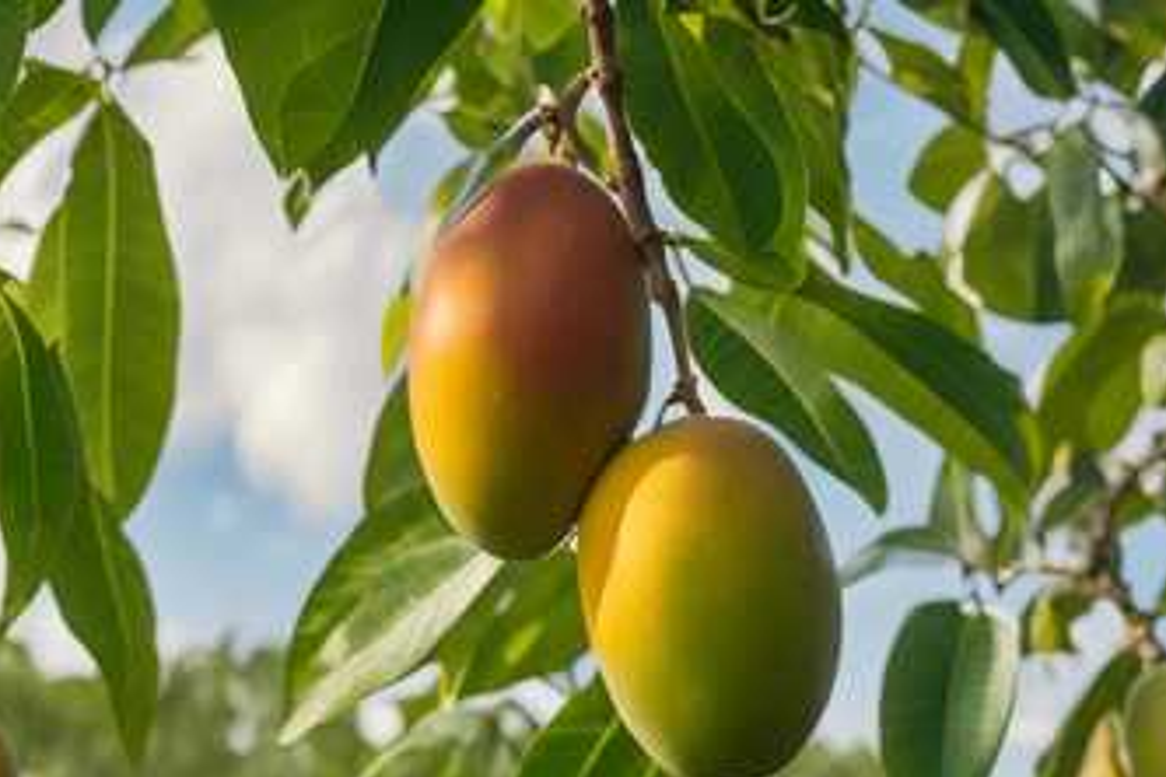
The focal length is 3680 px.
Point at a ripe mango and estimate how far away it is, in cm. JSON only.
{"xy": [526, 358], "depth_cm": 102.5}
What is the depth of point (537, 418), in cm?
102.7
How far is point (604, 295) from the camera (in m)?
1.035
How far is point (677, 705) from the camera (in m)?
1.014
